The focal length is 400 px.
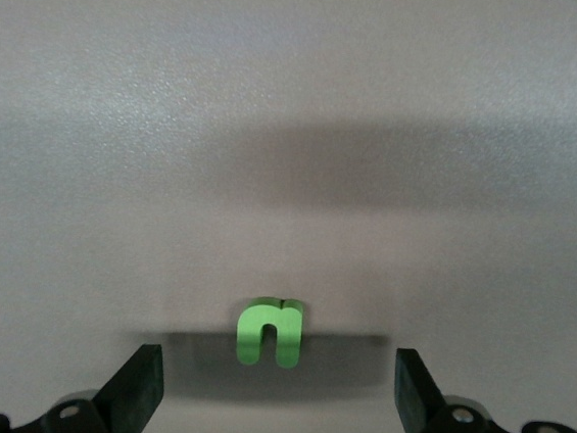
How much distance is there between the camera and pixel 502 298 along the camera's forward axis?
14.8 centimetres

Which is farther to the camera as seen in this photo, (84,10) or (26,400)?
(26,400)

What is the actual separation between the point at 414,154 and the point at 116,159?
0.105 meters

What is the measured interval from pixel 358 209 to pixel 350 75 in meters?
0.047

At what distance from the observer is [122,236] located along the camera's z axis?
0.148m

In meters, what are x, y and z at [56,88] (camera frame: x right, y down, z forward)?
(-0.080, -0.044, 0.138)

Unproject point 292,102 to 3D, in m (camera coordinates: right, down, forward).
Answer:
(0.002, -0.039, 0.137)

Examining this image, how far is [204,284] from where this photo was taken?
15.1 cm

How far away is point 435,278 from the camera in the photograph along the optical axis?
14.7 centimetres

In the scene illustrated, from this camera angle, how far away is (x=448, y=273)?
147 mm

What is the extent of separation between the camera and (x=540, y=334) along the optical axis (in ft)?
0.493

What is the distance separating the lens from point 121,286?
152 mm

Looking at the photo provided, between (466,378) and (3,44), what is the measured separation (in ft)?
0.683

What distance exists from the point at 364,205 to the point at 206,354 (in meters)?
0.084

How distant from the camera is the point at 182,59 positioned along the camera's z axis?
0.135 meters

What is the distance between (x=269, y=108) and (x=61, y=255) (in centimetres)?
9.4

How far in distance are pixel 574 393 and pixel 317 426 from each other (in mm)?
106

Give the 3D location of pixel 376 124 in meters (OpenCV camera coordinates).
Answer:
(0.031, -0.032, 0.137)

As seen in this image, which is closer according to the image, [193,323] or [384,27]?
[384,27]

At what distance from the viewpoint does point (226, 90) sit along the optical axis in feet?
0.448
